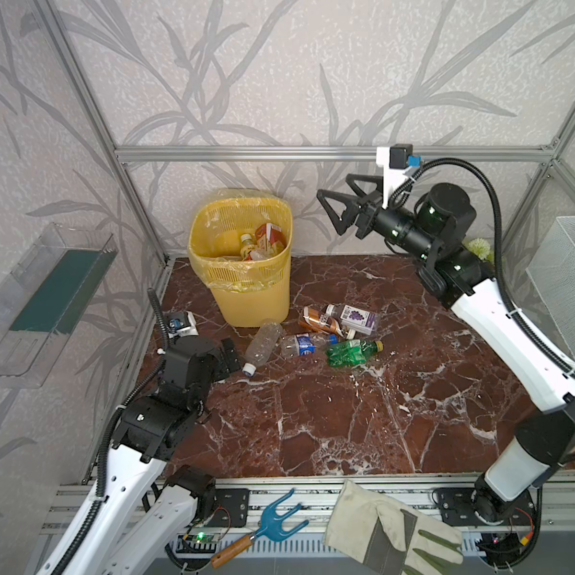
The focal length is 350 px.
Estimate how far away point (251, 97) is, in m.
0.869
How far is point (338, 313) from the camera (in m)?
1.045
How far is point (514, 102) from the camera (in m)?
0.879
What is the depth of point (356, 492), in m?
0.765
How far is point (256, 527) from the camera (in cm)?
73.1
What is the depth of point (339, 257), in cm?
123.1
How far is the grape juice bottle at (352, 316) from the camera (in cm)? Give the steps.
Real size ≈ 15.3 cm
Edges: (327, 306), (376, 327)
Apparent size = √((376 - 327)² + (327 - 306)²) = 53 px
Depth = focal length · real size / apparent size = 350 · 15.3 / 53 = 101.0 cm
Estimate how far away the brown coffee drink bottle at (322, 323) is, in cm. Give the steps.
Real size ≈ 11.5 cm
Edges: (302, 316), (341, 330)
Apparent size = √((341 - 302)² + (330 - 316)²) = 41 px
Depth = focal length · real size / apparent size = 350 · 11.5 / 41 = 98.2 cm
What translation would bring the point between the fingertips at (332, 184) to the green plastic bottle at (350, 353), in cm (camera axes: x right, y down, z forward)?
6.7, 35.6, 35.9
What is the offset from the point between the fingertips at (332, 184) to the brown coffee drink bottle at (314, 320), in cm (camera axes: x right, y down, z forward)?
-3.4, 27.0, 39.4
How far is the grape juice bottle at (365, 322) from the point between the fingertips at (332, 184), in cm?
50.7
